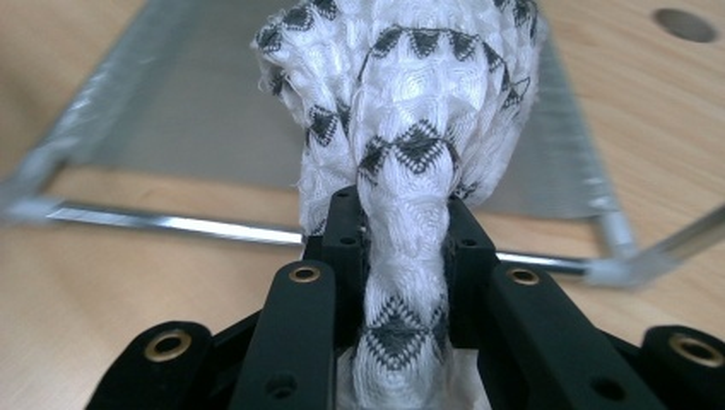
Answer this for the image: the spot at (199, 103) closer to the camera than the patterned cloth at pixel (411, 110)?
no
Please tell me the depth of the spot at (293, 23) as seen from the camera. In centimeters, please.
9.3
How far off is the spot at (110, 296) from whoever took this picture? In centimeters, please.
13.9
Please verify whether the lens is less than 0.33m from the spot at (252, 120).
yes
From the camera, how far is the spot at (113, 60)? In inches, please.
8.4
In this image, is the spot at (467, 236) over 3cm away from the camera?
yes
